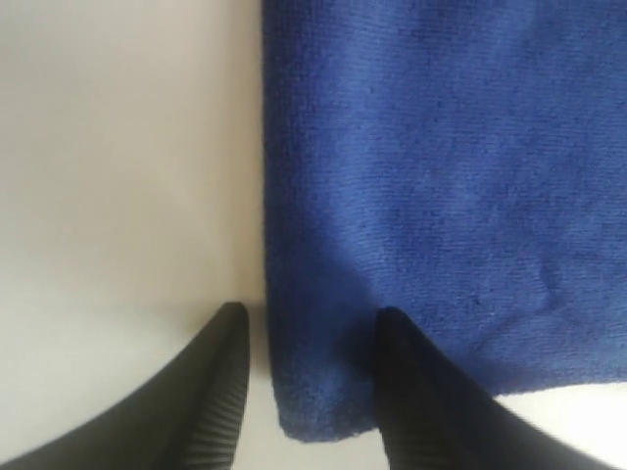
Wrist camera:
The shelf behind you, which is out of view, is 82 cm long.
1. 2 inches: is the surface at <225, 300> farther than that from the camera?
Yes.
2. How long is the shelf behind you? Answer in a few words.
82 cm long
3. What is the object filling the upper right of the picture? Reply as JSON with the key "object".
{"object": "blue cloth"}
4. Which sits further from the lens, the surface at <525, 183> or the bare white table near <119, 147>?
surface at <525, 183>
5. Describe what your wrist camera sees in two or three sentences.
A piece of blue fabric lies on a plain, pale surface, with its left edge and bottom edge in view. Two dark gripper fingers reach in from the bottom of the picture, one on either side of the cloth's lower left corner. Nothing else is visible on the surface.
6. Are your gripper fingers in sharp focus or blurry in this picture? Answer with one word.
Blurry
